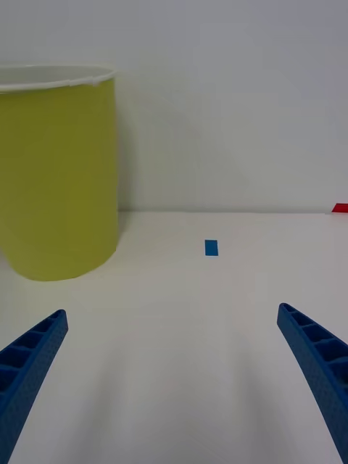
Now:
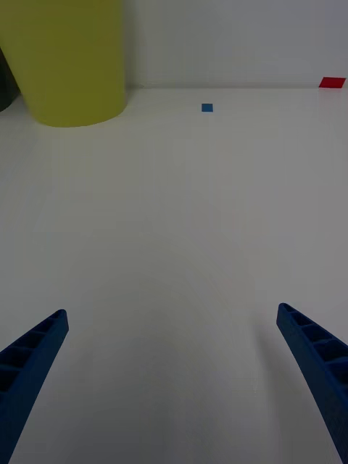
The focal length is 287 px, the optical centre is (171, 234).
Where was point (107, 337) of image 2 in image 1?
out of view
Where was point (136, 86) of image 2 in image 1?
[131, 209]
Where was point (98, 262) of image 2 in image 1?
out of view
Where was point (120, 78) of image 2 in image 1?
[111, 223]
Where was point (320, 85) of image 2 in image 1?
[332, 210]
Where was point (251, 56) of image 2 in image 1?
[257, 184]
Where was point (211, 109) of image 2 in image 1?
[215, 250]
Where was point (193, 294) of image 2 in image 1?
out of view
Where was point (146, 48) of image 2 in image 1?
[143, 176]
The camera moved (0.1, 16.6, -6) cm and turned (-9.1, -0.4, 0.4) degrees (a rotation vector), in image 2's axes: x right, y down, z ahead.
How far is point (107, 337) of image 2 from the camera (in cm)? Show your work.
Same point in image 1: out of view, so can't triangulate
Depth by eye ≈ 18.7 cm
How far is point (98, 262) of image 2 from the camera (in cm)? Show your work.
Same point in image 1: out of view, so can't triangulate
Depth by eye ≈ 23.5 cm
